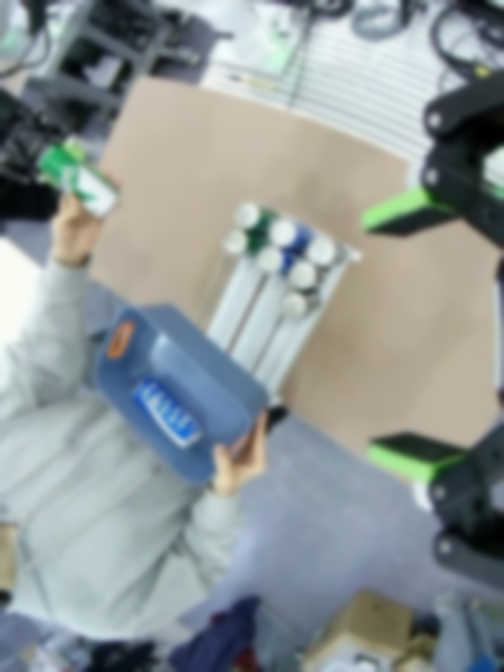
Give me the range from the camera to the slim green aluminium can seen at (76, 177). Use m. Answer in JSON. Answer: {"estimate_m": 0.45}
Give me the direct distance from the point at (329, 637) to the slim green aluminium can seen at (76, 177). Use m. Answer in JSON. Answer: {"estimate_m": 2.34}
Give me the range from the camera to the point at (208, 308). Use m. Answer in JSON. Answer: {"estimate_m": 0.88}
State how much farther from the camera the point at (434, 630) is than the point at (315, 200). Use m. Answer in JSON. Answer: {"estimate_m": 0.81}
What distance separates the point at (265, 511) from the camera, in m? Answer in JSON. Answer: {"estimate_m": 1.95}
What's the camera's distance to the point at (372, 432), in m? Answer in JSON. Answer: {"estimate_m": 0.77}
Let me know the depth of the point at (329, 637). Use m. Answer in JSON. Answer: {"estimate_m": 1.60}
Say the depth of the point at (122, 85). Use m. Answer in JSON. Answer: {"estimate_m": 1.70}
